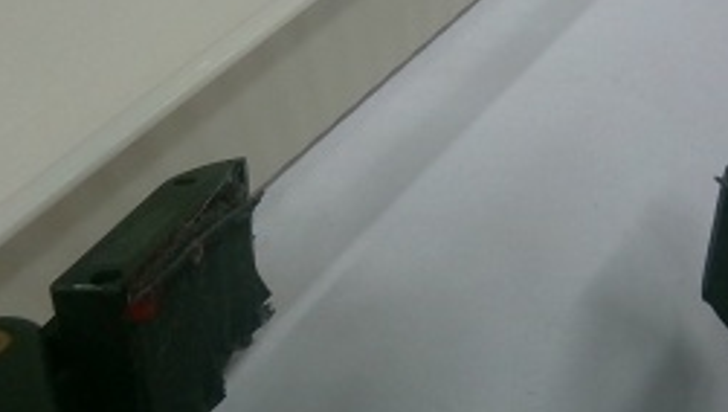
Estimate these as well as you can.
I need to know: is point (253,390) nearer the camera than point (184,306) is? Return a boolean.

false

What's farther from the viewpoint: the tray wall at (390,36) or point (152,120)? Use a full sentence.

Comparing point (152,120) and the tray wall at (390,36), the more distant object is the tray wall at (390,36).

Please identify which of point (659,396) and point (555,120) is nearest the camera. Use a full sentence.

Of point (659,396) and point (555,120), the one in front from the camera's view is point (659,396).

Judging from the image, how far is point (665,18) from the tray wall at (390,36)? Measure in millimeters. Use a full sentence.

Point (665,18) and the tray wall at (390,36) are 68 mm apart.

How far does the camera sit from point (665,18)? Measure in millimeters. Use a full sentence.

Along the camera's viewing axis, point (665,18) is 142 mm out.

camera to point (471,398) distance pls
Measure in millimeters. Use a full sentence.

From the lens, point (471,398) is about 104 mm away.

